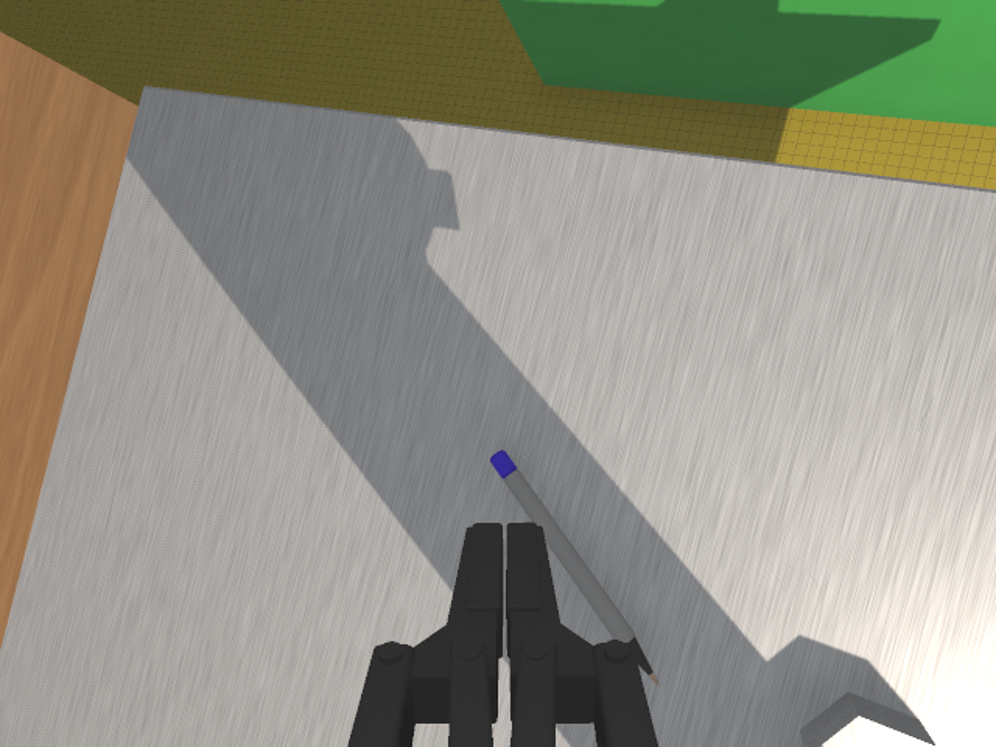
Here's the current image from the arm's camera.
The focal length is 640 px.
<question>How far is the fingertip position from the pen at <568, 557>?</question>
<answer>roughly 9.8 centimetres</answer>
<question>Which way to point <988, 346> from the tool tip, left or right?</question>
<answer>right</answer>
<question>Measure the gap from the fingertips to point <959, 260>.</question>
<answer>roughly 19.0 centimetres</answer>
<question>Sideways move to line up with point <344, 259>, please.</question>
<answer>left: 7.9 centimetres</answer>
<question>Given the gripper's current pointing direction, how far ahead of the fingertips is point <344, 259>?</question>
<answer>roughly 17.0 centimetres</answer>
